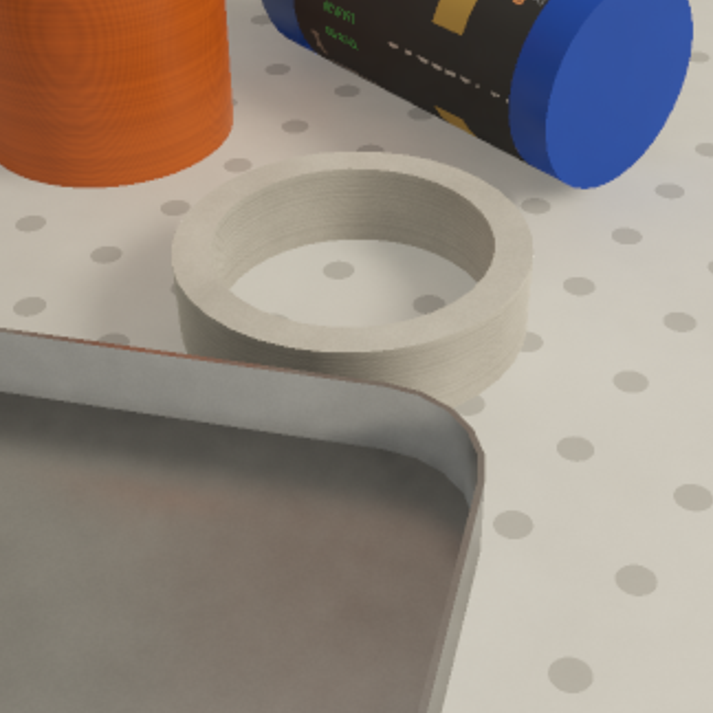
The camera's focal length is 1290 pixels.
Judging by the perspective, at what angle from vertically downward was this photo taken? 52°
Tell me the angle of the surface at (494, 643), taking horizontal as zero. 0°
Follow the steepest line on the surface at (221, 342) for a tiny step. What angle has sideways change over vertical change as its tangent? 0°
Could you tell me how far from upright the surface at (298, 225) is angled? 0°
